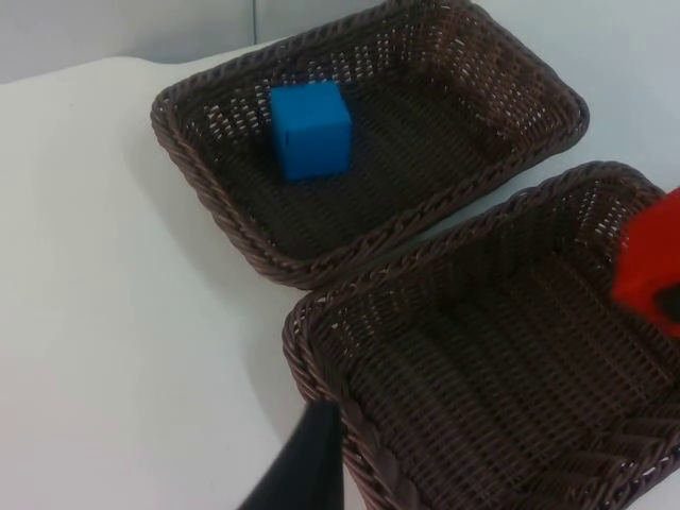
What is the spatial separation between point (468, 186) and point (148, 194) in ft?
0.80

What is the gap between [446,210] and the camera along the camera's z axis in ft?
1.43

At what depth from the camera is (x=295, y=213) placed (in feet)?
1.60

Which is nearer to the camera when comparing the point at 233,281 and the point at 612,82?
the point at 233,281

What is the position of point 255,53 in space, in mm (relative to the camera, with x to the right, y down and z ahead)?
(-67, -161, 496)

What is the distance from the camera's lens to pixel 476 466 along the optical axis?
405 mm

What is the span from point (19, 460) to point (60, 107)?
0.29 metres

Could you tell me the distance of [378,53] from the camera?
55.5 centimetres

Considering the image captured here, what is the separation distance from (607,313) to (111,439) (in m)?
0.35

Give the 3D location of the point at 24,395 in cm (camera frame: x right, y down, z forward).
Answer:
(-20.3, 8.2, 41.7)

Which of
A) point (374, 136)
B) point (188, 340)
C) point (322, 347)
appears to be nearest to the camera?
point (322, 347)

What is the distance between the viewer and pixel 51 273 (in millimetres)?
464

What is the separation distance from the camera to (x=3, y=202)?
49.2 cm

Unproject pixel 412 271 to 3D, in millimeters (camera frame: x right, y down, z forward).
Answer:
(44, 3, 423)

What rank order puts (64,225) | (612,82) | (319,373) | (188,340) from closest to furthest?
(319,373) < (188,340) < (64,225) < (612,82)

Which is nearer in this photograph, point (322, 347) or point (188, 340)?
point (322, 347)

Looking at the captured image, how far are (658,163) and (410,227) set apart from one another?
0.28 metres

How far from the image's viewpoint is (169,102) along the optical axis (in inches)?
18.25

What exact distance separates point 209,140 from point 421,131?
0.17 metres

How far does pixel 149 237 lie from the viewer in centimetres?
48.8

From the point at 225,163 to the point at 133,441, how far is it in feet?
0.72

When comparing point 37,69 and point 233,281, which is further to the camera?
point 37,69

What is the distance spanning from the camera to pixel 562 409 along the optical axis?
1.416 ft
